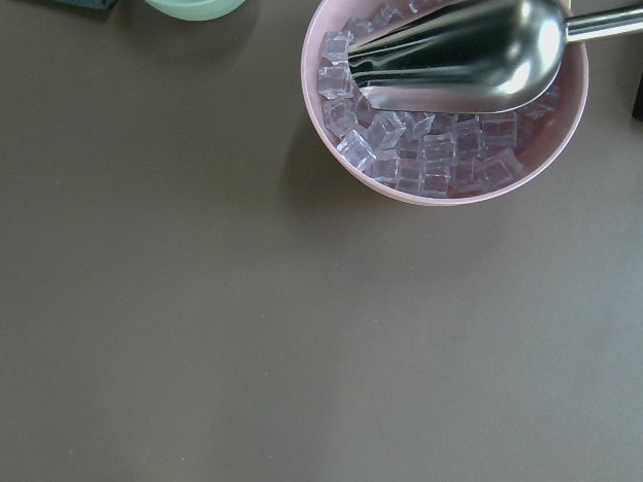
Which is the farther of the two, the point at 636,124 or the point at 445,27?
the point at 636,124

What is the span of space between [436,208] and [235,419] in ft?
0.803

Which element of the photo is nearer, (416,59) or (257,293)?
(416,59)

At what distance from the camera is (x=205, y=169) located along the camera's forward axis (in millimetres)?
428

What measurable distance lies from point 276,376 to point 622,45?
16.73 inches

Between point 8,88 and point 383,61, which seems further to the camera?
point 8,88

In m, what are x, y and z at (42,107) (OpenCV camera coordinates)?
(-0.260, -0.125, 0.446)

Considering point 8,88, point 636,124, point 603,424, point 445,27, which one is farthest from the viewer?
point 8,88

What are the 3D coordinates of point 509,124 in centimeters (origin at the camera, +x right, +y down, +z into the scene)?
(14.0, -8.7, 35.3)

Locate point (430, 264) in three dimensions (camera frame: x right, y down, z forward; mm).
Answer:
(92, 20, 404)

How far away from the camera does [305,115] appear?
43.1 centimetres

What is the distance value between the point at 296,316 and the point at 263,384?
0.062 m

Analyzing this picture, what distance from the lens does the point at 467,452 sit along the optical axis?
0.379 metres

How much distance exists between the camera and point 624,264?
396 mm

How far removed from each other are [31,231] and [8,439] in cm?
17.7

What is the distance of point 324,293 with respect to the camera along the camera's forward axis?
40.5cm

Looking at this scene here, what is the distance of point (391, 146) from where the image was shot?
1.193 ft

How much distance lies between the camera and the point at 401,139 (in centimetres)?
36.4

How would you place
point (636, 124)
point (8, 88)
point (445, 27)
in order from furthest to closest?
1. point (8, 88)
2. point (636, 124)
3. point (445, 27)

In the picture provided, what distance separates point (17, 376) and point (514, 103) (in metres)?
0.452

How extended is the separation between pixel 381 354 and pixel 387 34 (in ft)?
0.820

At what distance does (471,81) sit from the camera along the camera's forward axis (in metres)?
0.325

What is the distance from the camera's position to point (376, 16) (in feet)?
1.272
